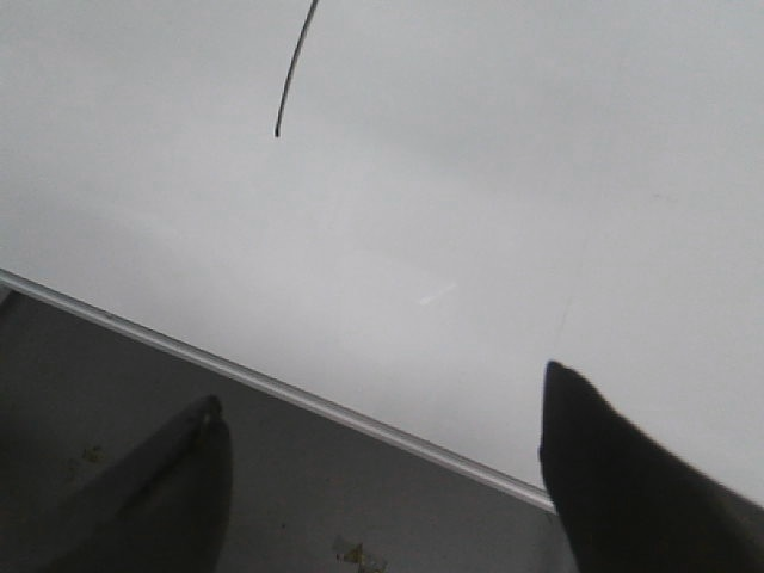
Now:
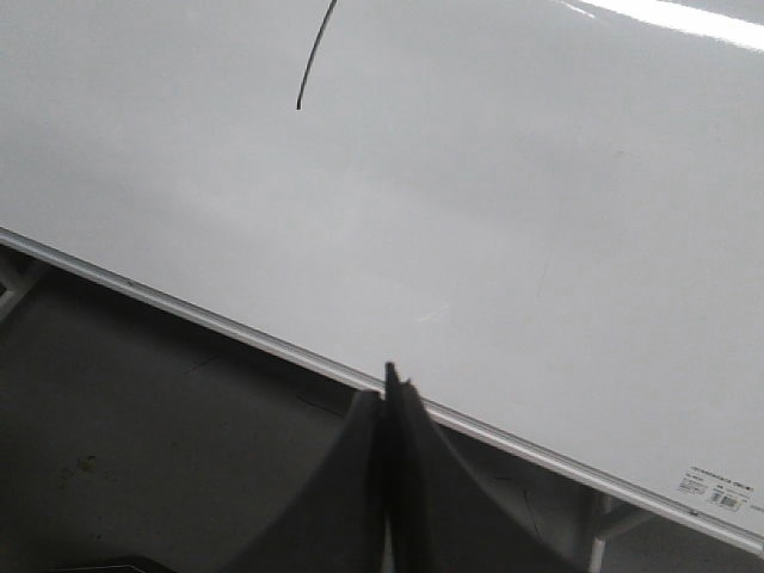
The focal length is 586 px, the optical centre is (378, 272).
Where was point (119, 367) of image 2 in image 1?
[119, 353]
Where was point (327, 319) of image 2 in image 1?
[323, 356]
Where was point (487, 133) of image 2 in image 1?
[499, 164]
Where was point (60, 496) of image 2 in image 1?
[67, 487]
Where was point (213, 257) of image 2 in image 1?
[194, 289]
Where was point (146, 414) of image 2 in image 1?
[149, 401]
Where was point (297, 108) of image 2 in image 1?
[276, 135]
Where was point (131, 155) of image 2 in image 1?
[95, 181]
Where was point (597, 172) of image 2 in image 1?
[629, 211]
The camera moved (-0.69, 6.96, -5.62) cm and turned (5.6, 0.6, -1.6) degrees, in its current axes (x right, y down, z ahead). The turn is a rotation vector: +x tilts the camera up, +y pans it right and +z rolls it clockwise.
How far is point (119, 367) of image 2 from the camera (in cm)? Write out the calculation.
In image 1: (119, 353)
Lens distortion: small
With the camera's turn undone = (119, 353) rotated by (-5.6, -0.6, 1.6) degrees = (104, 405)
Shift in y = 405 - 367 = 38 px
Pixels from centre = 405 - 272 = 133 px
Depth = (focal length × move down - pixels from centre × move ahead) / shift = (586 × 6.96 - 133 × (-5.62)) / 38 = (4078.56 - (-747.46)) / 38 = 4826.02 / 38 = 127.0 cm
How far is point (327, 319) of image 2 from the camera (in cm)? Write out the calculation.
In image 1: (323, 356)
Lens distortion: small
With the camera's turn undone = (323, 356) rotated by (-5.6, -0.6, 1.6) degrees = (313, 414)
Shift in y = 414 - 319 = 95 px
Pixels from centre = 414 - 272 = 142 px
Depth = (focal length × move down - pixels from centre × move ahead) / shift = (586 × 6.96 - 142 × (-5.62)) / 95 = (4078.56 - (-798.04)) / 95 = 4876.6 / 95 = 51.3 cm
